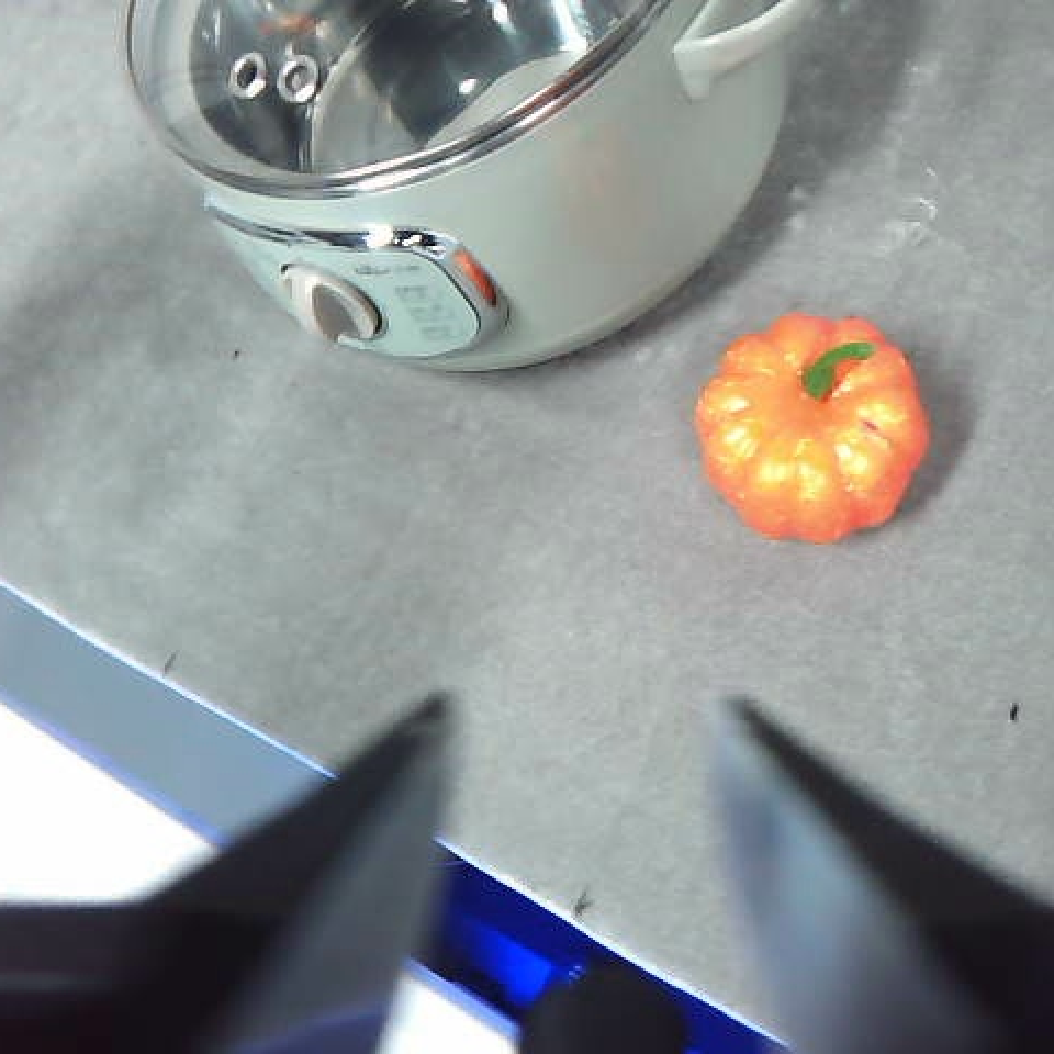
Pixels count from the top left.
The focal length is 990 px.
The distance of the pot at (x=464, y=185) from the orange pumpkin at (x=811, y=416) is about 14 cm.
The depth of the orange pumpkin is 34 cm.
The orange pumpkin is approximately 8 cm in width.
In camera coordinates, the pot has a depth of 32 cm.
